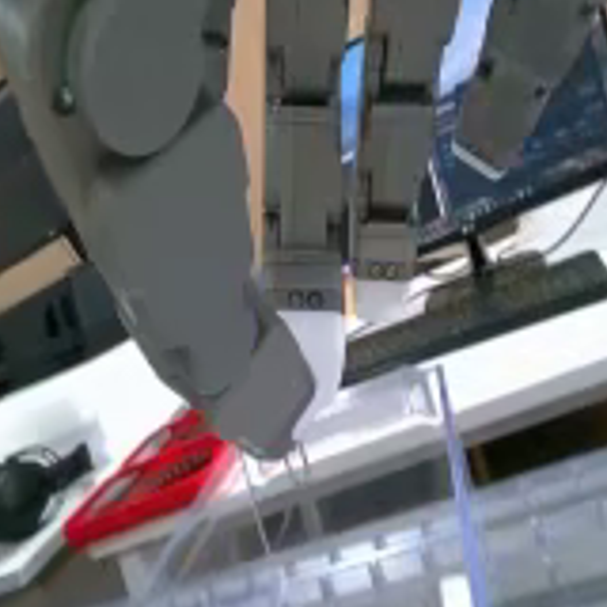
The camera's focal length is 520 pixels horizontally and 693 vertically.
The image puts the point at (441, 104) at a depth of 86.4 centimetres.
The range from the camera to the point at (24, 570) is 65.3 centimetres.
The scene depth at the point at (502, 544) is 22.7 centimetres.
